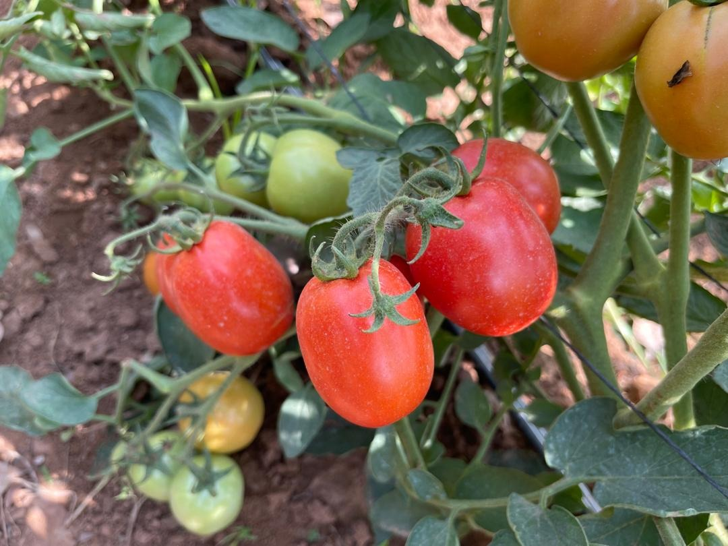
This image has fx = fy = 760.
object width the green tomato at pixel 307,176 ... 5.1 cm
the tomato at pixel 360,354 distance from viewpoint ... 29.7 cm
width of the tomato at pixel 360,354 ... 5.0 cm
the yellow-orange tomato at pixel 226,412_width ... 5.2 cm
